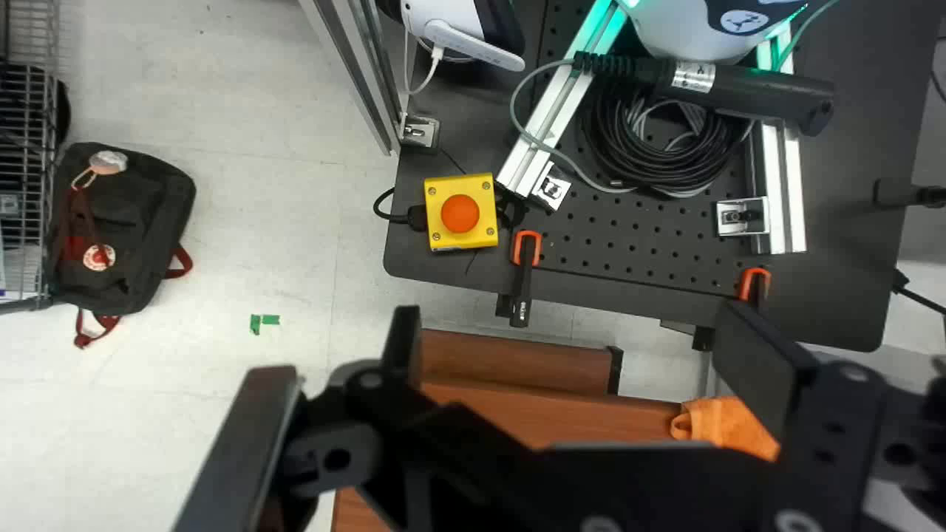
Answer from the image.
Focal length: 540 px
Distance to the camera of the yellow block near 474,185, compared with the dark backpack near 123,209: closer.
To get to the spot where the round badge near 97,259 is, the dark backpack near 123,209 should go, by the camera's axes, 71 mm to the left, 112 mm down and 19 mm forward.
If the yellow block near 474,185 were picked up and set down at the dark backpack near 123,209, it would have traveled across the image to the left.
